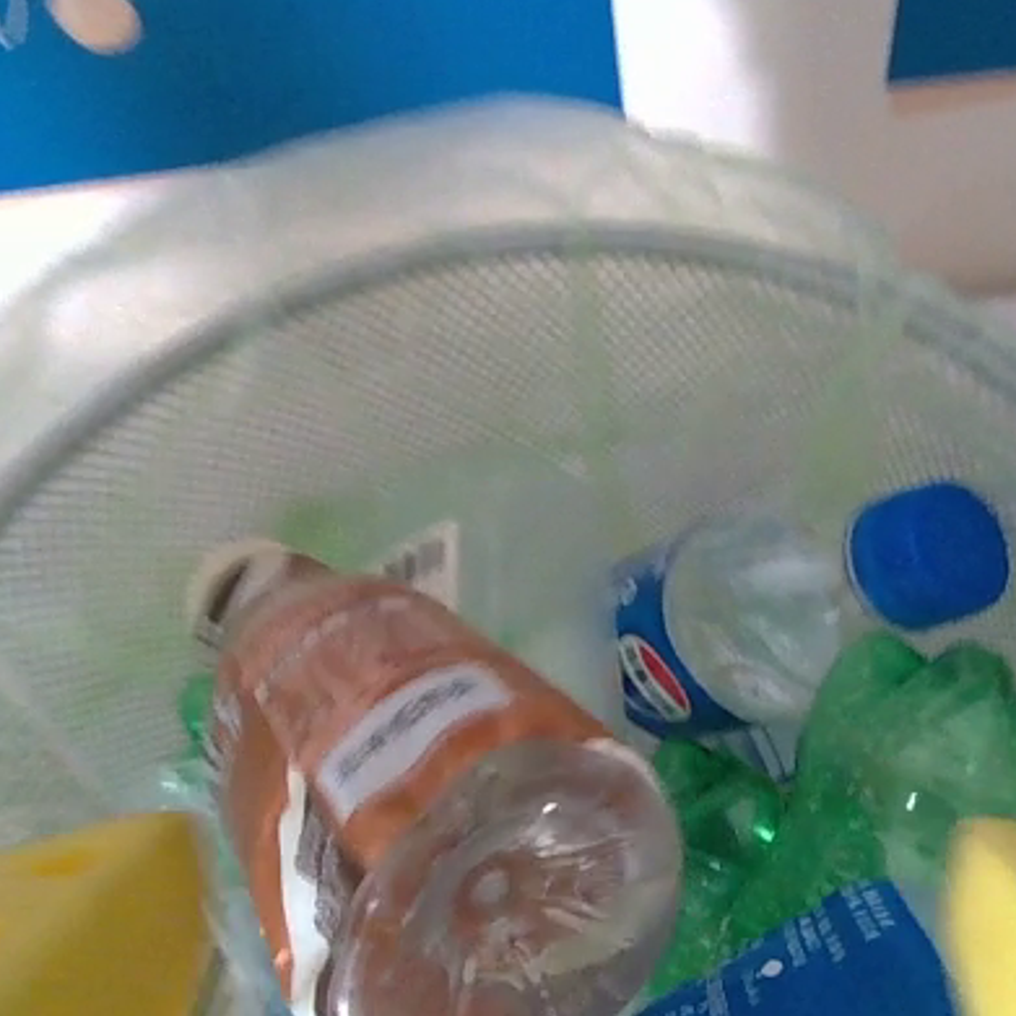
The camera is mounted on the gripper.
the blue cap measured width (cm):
3.1
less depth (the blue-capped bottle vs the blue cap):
blue cap
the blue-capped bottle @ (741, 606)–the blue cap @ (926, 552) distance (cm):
5.1
